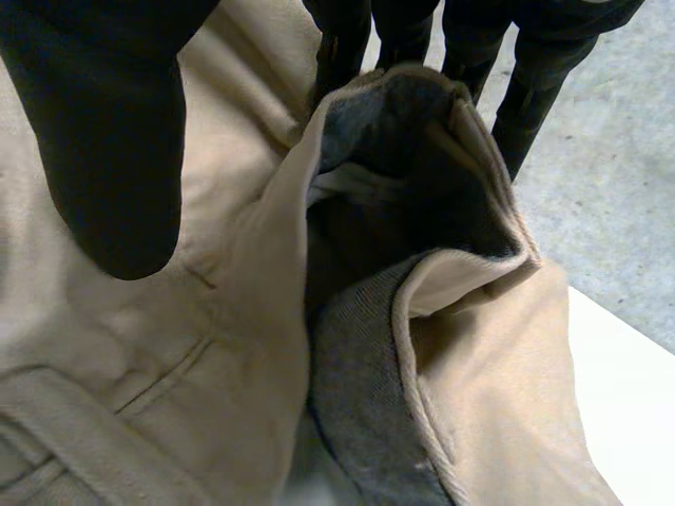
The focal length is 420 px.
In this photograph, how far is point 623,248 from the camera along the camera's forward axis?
18.75 inches

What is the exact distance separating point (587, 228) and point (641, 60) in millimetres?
185

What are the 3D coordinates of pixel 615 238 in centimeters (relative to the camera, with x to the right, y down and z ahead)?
(32.7, -1.3, 47.8)

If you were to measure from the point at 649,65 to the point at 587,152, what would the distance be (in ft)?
0.329

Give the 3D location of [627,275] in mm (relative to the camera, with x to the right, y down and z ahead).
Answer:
(342, 30, 480)

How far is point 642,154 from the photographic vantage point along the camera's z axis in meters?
0.453

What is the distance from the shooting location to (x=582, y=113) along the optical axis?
18.49 inches

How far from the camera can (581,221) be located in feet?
1.609

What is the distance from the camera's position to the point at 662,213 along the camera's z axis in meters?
0.455

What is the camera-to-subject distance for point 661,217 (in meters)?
0.456

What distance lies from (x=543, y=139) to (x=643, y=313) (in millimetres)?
235

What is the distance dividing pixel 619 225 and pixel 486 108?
207 mm

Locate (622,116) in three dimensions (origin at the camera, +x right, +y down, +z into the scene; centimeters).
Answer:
(31.9, -14.7, 45.4)

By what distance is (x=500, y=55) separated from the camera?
498 millimetres

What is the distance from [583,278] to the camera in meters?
0.501

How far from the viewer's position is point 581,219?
0.490 m
